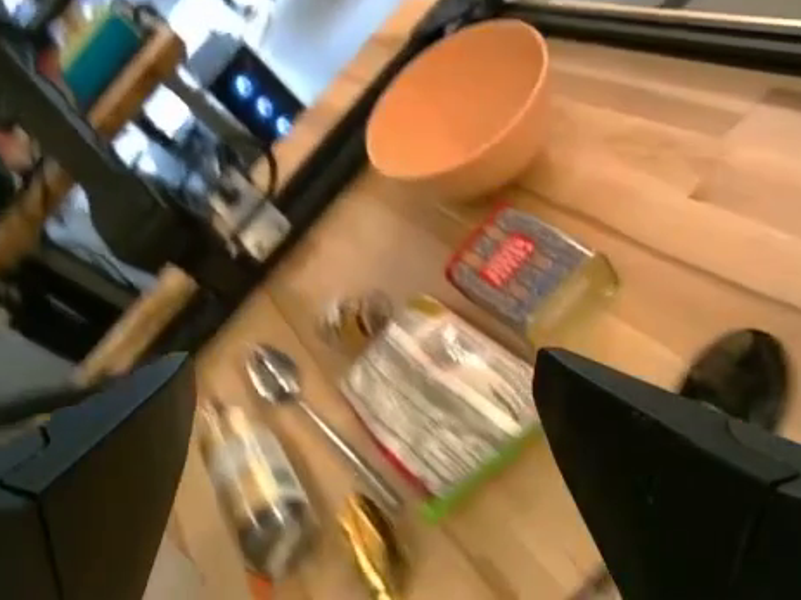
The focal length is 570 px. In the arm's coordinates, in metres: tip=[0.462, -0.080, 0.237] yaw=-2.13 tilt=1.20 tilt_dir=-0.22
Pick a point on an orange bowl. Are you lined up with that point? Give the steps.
Orange bowl: pixel (455, 134)
Spot straight below the gripper: (701, 598)
Error right in the picture ≈ -0.041 m
Error up in the picture ≈ 0.347 m
Picture right, in the arm's axes = (cos(yaw), sin(yaw)) = (cos(-2.13), sin(-2.13)) = (-0.531, -0.848)
Picture up, in the arm's axes = (-sin(yaw), cos(yaw)) = (0.848, -0.531)
Move = error right × picture right + error up × picture up = -0.041 × (-0.531, -0.848) + 0.347 × (0.848, -0.531) = (0.316, -0.149) m
Target = tip + move = (0.462, -0.080) + (0.316, -0.149) = (0.778, -0.229) m
Length of the move = √(0.316² + (-0.149)²) = 0.349 m
Lined up (within 0.02 m)? 0.349 ≥ 0.02, so no
